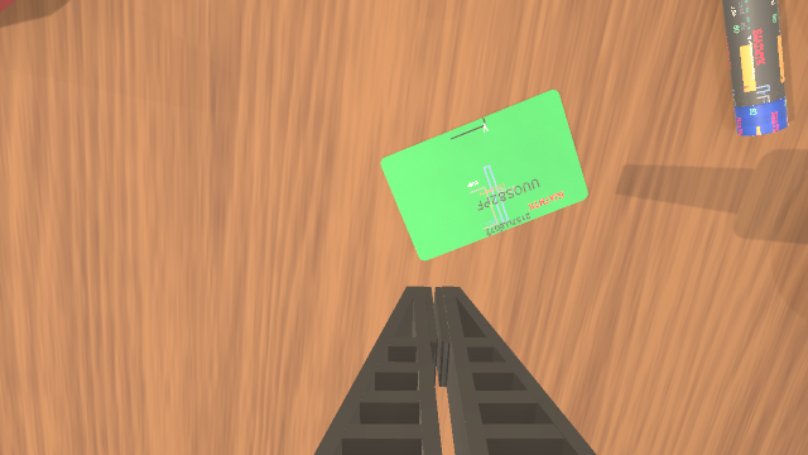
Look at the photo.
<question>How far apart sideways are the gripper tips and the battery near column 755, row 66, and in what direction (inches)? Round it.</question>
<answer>6 right</answer>
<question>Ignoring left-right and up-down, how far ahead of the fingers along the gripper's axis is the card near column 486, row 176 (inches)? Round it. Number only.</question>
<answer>4</answer>
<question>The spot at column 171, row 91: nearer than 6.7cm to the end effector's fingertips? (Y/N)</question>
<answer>N</answer>
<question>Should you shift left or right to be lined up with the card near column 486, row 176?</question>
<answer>right</answer>
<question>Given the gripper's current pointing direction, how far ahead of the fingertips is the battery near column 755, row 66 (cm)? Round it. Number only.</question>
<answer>11</answer>
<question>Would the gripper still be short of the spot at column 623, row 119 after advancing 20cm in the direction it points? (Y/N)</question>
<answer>N</answer>
